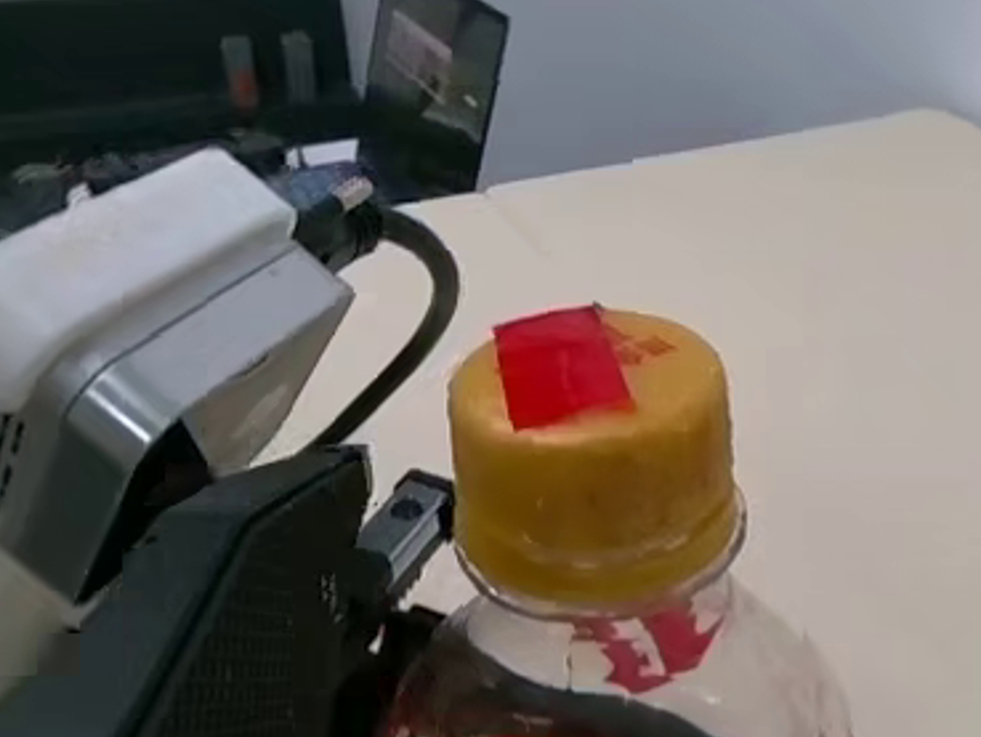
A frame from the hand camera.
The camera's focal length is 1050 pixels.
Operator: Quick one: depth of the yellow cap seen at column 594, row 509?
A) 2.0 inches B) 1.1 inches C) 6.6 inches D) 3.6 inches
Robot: D
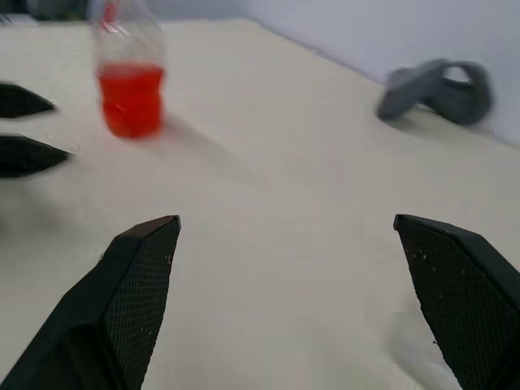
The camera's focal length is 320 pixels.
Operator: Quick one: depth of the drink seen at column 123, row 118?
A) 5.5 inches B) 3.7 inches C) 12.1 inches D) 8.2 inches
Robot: C
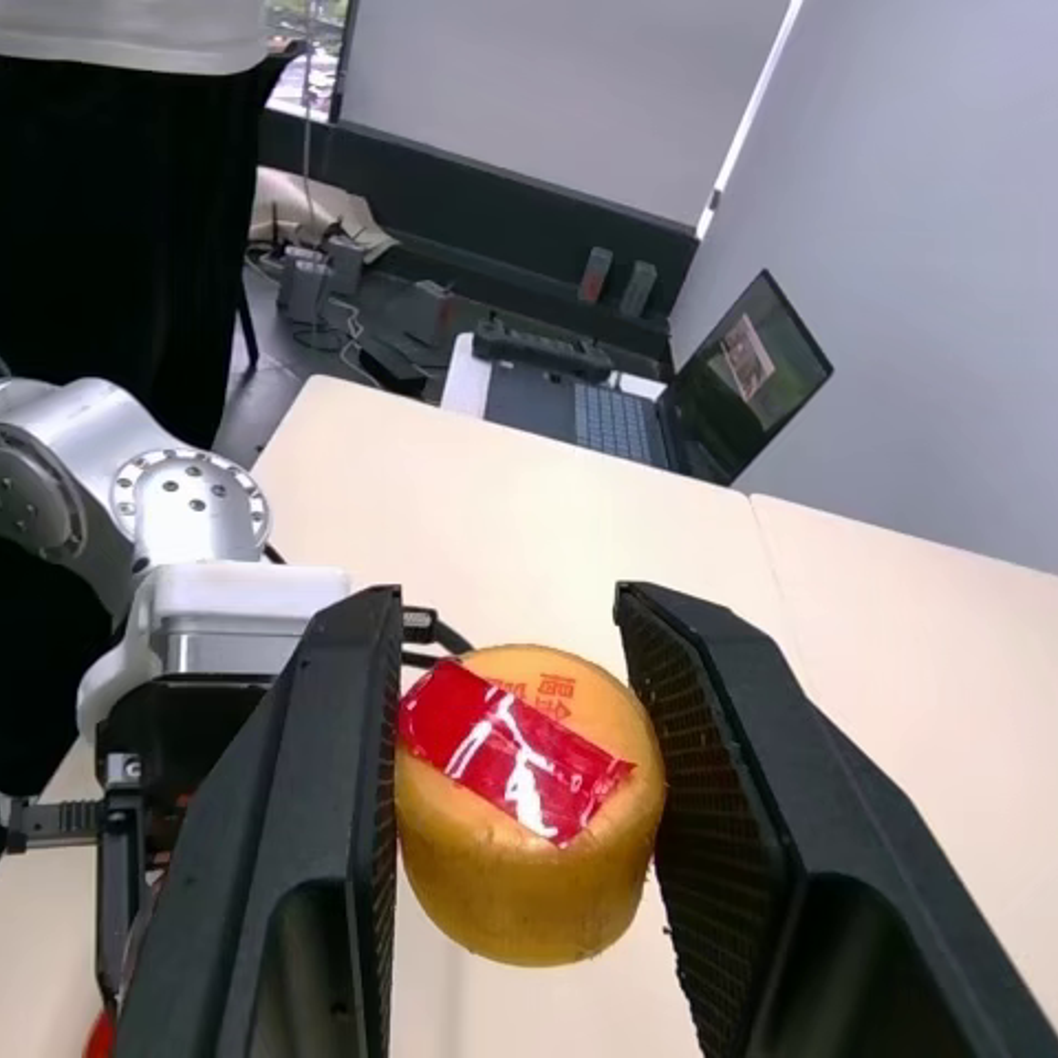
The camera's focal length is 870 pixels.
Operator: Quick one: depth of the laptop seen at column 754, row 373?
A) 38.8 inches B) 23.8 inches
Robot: A
